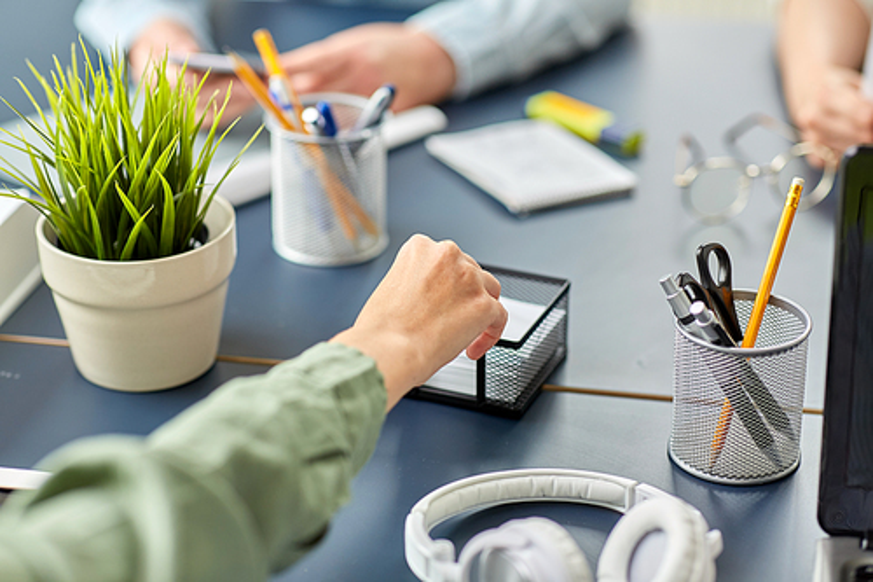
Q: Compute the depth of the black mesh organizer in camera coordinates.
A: 83.3 cm.
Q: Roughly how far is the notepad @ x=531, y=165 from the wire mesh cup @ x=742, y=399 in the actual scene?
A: 45.8 cm.
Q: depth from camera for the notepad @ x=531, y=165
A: 116.8 cm.
